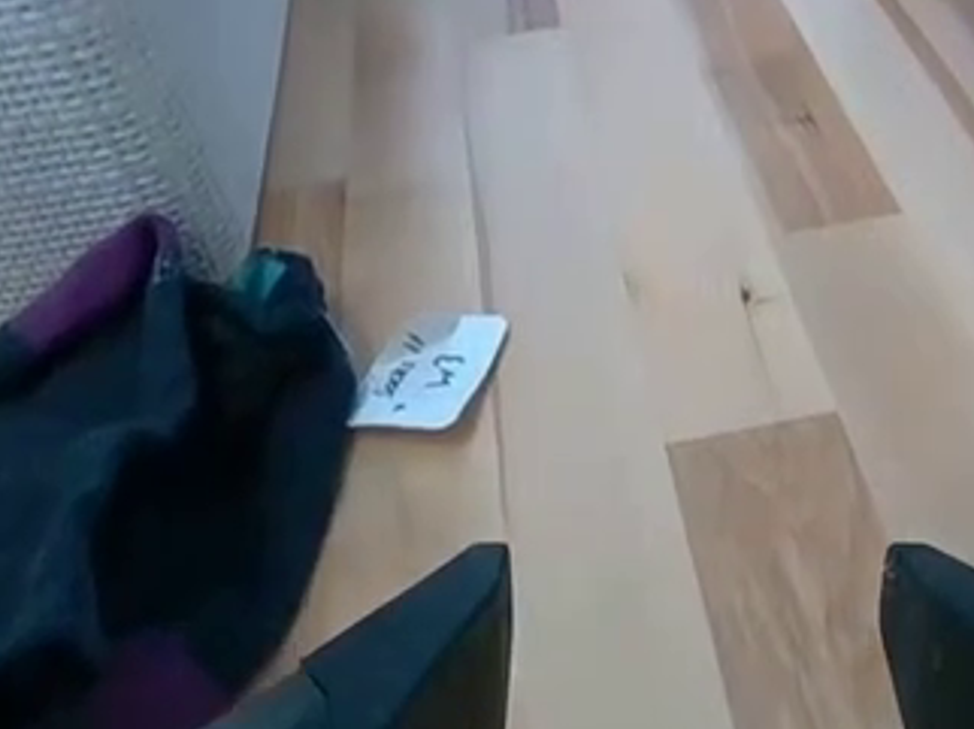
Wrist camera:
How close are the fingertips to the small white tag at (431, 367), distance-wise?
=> Around 18.3 centimetres, I'd say.
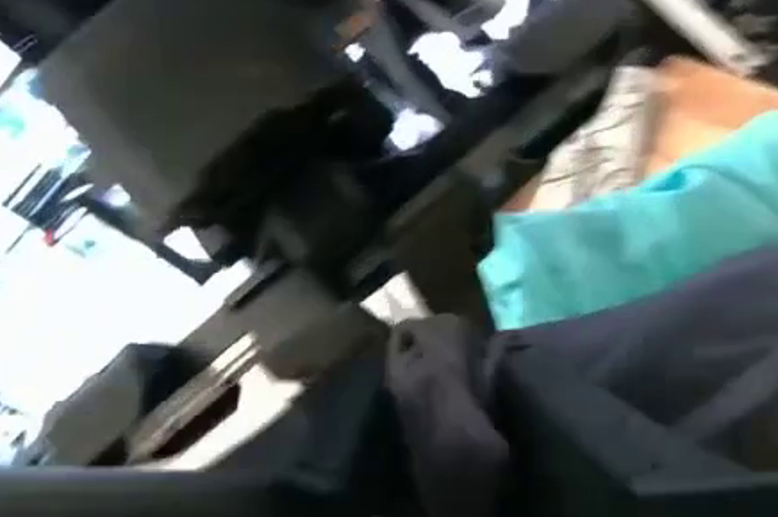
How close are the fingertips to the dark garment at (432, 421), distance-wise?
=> Around 2.7 centimetres, I'd say.
